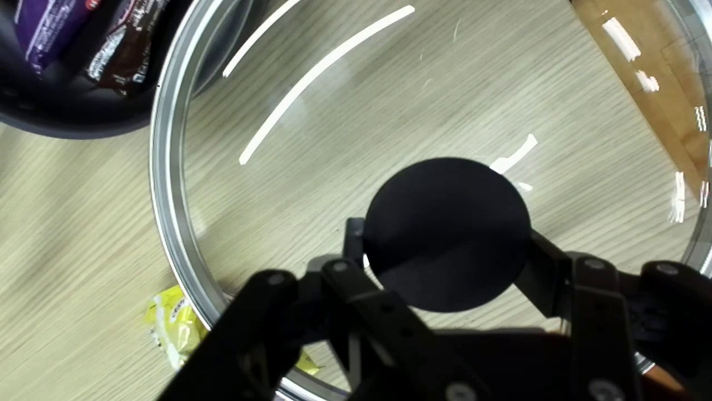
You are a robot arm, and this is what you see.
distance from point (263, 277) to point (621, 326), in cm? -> ~8.9 cm.
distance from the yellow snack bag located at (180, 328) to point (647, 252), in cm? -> ~34.7 cm.
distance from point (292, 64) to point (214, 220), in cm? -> ~14.5 cm.
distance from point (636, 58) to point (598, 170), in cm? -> ~7.7 cm.
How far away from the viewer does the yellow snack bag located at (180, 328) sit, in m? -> ~0.291 m.
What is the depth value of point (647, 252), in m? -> ~0.303 m.
